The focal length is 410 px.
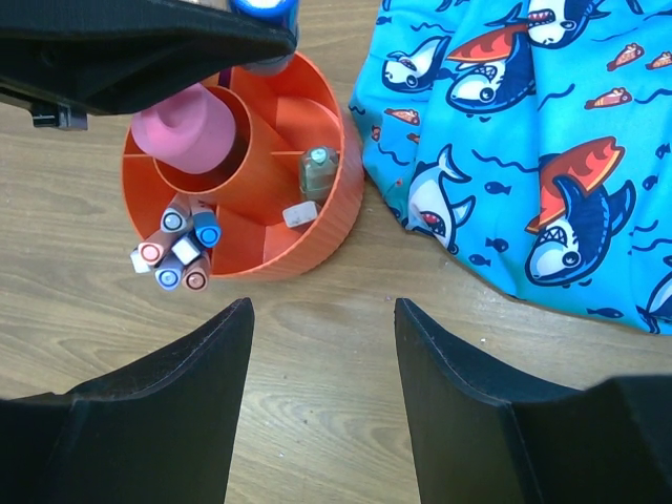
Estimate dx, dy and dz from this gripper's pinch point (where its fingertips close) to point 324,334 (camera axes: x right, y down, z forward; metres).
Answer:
(-0.004, 0.041, 0.161)

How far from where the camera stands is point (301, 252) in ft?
0.811

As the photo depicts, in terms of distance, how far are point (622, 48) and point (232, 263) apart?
0.261 meters

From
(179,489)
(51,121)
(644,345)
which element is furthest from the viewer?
(644,345)

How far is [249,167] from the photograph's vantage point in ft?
0.734

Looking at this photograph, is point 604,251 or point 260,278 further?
point 260,278

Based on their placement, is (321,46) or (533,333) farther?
(321,46)

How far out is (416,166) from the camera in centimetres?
26.9

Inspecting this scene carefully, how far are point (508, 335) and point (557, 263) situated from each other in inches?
2.56

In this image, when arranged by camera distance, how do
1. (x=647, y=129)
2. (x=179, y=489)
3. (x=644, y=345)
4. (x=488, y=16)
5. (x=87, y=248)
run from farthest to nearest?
(x=87, y=248) > (x=488, y=16) > (x=644, y=345) > (x=647, y=129) > (x=179, y=489)

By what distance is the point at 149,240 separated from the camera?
20.6cm

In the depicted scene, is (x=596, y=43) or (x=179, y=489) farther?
(x=596, y=43)

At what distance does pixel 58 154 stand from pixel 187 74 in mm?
355

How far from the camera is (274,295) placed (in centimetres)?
32.8

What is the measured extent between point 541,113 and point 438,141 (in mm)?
62

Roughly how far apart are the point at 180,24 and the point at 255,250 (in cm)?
18.3

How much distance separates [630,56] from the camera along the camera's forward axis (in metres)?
0.228

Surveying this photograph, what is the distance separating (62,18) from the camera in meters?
0.113

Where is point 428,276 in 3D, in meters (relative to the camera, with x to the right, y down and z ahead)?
(0.064, 0.016, 0.294)

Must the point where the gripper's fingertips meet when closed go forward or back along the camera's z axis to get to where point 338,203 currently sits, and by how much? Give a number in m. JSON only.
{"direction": "forward", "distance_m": 0.096}

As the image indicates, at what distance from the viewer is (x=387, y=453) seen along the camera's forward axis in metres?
0.284

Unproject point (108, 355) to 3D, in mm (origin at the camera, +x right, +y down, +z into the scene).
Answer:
(-207, 91, 367)

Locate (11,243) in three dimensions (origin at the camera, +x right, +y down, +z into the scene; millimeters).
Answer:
(-343, -12, 426)

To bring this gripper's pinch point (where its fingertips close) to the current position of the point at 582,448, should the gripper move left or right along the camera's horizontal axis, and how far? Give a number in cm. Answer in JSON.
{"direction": "right", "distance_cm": 3.1}

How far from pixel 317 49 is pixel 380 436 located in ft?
1.023

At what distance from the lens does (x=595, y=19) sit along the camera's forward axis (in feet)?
0.813

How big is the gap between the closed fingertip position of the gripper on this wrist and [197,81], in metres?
0.103
